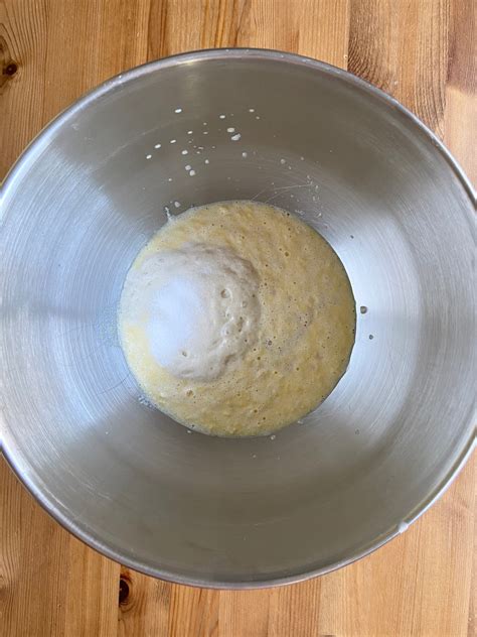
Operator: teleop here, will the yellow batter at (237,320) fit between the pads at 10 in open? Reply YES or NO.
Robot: YES
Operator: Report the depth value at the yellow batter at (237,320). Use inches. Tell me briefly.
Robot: The camera sees the yellow batter at (237,320) at a depth of 22.8 in.
